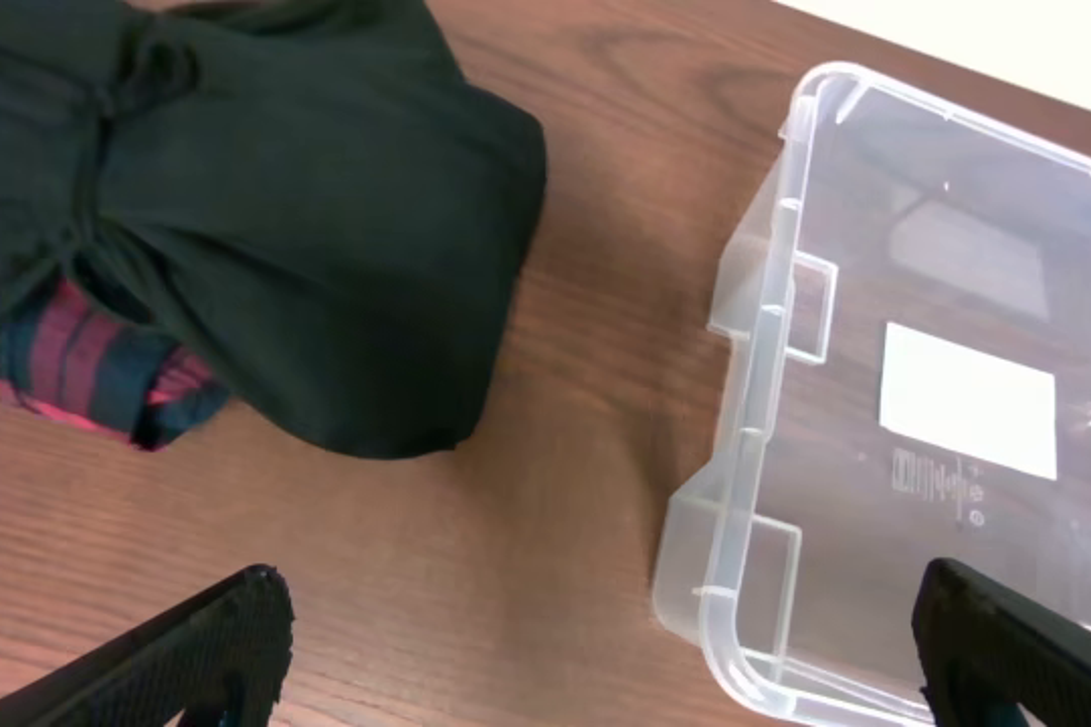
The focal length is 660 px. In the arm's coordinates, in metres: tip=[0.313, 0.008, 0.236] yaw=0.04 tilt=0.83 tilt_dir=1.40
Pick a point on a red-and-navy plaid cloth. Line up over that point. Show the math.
Red-and-navy plaid cloth: at (95, 372)
Where the gripper would land: (475, 601)
Gap right in the picture ≈ -0.164 m
Gap up in the picture ≈ 0.087 m
Picture right, in the arm's axes = (cos(yaw), sin(yaw)) = (cos(0.04), sin(0.04)) = (0.999, 0.040)
Picture up, in the arm's axes = (-sin(yaw), cos(yaw)) = (-0.040, 0.999)
Move = gap right × picture right + gap up × picture up = -0.164 × (0.999, 0.040) + 0.087 × (-0.040, 0.999) = (-0.167, 0.080) m
New position = tip + move = (0.313, 0.008) + (-0.167, 0.080) = (0.146, 0.088) m
Length of the move = √((-0.167)² + 0.080²) = 0.185 m
Lined up to begin with (within 0.02 m)? 0.185 ≥ 0.02, so no
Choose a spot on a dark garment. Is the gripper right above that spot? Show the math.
Dark garment: at (249, 160)
Where the gripper would land: (475, 601)
Gap right in the picture ≈ -0.112 m
Gap up in the picture ≈ 0.177 m
Picture right, in the arm's axes = (cos(yaw), sin(yaw)) = (cos(0.04), sin(0.04)) = (0.999, 0.040)
Picture up, in the arm's axes = (-sin(yaw), cos(yaw)) = (-0.040, 0.999)
Move = gap right × picture right + gap up × picture up = -0.112 × (0.999, 0.040) + 0.177 × (-0.040, 0.999) = (-0.119, 0.172) m
New position = tip + move = (0.313, 0.008) + (-0.119, 0.172) = (0.194, 0.180) m
Length of the move = √((-0.119)² + 0.172²) = 0.209 m
Lined up (within 0.02 m)? 0.209 ≥ 0.02, so no
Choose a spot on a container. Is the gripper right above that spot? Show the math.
Container: at (972, 312)
Where the gripper would land: (475, 601)
Gap right in the picture ≈ 0.308 m
Gap up in the picture ≈ 0.180 m
Picture right, in the arm's axes = (cos(yaw), sin(yaw)) = (cos(0.04), sin(0.04)) = (0.999, 0.040)
Picture up, in the arm's axes = (-sin(yaw), cos(yaw)) = (-0.040, 0.999)
Move = gap right × picture right + gap up × picture up = 0.308 × (0.999, 0.040) + 0.180 × (-0.040, 0.999) = (0.300, 0.192) m
New position = tip + move = (0.313, 0.008) + (0.300, 0.192) = (0.613, 0.200) m
Length of the move = √(0.300² + 0.192²) = 0.356 m
Lined up (within 0.02 m)? 0.356 ≥ 0.02, so no
